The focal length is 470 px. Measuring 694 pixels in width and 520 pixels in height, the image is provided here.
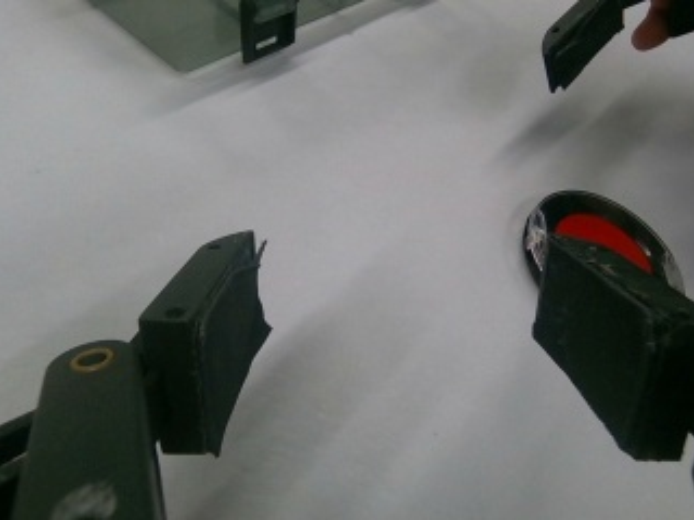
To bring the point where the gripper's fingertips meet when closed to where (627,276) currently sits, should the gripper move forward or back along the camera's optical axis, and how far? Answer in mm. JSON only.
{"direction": "back", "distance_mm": 43}

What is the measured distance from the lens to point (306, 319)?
14.1cm

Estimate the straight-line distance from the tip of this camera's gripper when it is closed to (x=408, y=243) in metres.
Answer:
0.056

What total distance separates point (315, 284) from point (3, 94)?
0.126m

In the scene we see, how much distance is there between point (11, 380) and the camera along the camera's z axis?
0.114 m

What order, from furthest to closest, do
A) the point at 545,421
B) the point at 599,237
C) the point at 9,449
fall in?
the point at 599,237, the point at 545,421, the point at 9,449

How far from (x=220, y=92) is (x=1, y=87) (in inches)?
2.89

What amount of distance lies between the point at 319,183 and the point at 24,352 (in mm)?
103

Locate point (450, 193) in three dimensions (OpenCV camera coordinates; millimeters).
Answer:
(40, -26, 185)

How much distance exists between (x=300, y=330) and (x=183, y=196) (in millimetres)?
60

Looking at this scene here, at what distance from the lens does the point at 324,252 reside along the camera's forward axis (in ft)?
0.511

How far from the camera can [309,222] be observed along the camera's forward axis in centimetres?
16.1

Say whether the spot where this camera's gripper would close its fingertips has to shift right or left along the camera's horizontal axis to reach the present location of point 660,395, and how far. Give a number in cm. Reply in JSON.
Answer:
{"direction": "right", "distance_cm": 2.9}

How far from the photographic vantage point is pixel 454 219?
0.178 meters

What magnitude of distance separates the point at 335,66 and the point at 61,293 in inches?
5.80

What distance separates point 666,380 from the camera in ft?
0.191

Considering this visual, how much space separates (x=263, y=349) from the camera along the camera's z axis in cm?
13.3

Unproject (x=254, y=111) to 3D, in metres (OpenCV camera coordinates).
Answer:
(-0.036, -0.058, 0.184)

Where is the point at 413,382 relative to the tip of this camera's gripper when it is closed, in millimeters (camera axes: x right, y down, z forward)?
(9, 34, 27)

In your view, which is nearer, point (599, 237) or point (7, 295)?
point (7, 295)

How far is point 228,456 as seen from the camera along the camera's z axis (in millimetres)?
116

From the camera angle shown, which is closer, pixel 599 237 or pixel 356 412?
pixel 356 412

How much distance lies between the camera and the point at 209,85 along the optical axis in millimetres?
186

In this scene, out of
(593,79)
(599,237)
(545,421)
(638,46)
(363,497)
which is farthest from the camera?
(593,79)

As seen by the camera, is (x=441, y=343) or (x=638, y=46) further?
(x=638, y=46)

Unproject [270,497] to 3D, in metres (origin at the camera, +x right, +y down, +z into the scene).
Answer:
(-0.019, 0.057, 0.113)

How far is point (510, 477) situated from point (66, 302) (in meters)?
0.131
